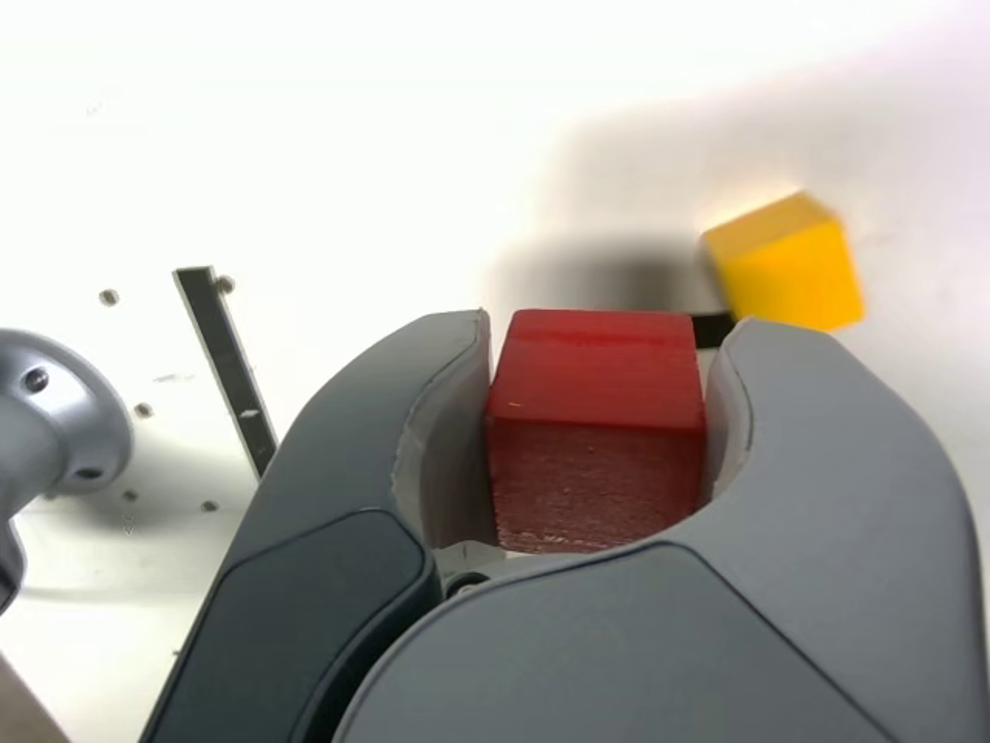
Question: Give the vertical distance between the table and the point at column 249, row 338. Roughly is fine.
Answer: 0 centimetres

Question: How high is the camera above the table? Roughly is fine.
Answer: 25 centimetres

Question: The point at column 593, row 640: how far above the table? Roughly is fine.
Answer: 21 centimetres

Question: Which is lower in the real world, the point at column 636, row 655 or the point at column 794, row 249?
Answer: The point at column 794, row 249

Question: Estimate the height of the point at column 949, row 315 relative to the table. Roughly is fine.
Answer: 0 centimetres

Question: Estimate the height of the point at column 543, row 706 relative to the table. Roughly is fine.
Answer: 22 centimetres

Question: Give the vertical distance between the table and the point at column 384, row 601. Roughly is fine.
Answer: 21 centimetres

